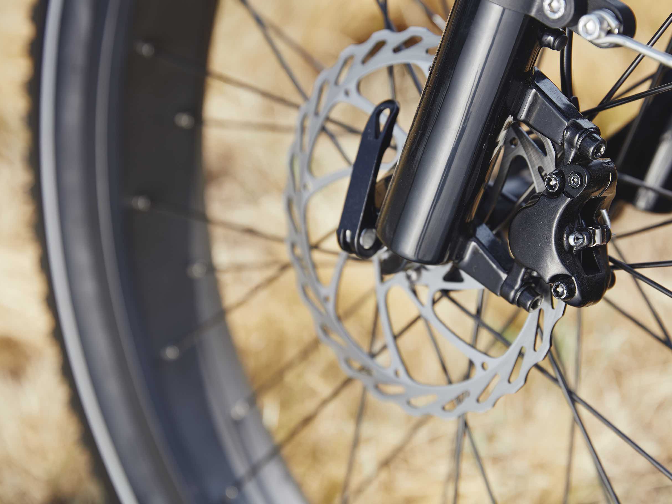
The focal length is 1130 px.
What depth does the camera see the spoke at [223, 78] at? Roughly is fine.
Its depth is about 60 cm.

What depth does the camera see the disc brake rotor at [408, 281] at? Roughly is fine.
Its depth is about 47 cm.

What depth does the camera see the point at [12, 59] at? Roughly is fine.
Its depth is about 73 cm.

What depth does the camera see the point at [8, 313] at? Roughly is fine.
Its depth is about 74 cm.

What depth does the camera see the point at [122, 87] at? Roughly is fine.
Its depth is about 55 cm.

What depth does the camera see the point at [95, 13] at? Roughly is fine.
Its depth is about 53 cm.

